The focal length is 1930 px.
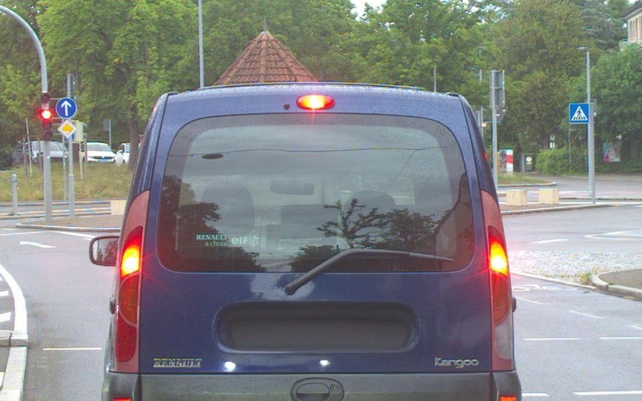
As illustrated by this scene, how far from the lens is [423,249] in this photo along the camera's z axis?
24.5 feet

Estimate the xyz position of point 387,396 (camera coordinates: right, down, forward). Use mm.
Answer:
(243, 714, 7072)

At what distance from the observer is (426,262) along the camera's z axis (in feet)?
23.6

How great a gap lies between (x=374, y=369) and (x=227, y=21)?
7335cm

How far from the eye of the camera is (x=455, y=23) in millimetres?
79525

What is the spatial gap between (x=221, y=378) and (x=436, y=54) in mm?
70153

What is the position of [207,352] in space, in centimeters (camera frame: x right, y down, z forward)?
(-42, 55, 712)

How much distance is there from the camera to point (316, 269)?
715 centimetres

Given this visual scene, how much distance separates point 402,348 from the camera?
23.1ft

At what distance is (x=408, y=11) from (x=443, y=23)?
1512 mm

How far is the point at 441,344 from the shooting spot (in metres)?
7.13

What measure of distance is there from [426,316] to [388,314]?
5.7 inches

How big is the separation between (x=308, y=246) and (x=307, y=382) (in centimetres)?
50

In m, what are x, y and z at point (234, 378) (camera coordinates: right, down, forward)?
(-0.32, 0.65, 7.09)

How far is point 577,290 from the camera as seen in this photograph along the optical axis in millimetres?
23559

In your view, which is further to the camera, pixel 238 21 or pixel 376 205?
pixel 238 21

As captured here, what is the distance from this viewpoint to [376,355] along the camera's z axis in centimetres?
710

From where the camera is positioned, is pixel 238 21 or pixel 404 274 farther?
pixel 238 21

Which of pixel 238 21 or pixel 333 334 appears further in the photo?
pixel 238 21

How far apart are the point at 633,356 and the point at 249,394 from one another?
883 cm

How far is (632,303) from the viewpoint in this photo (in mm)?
21415
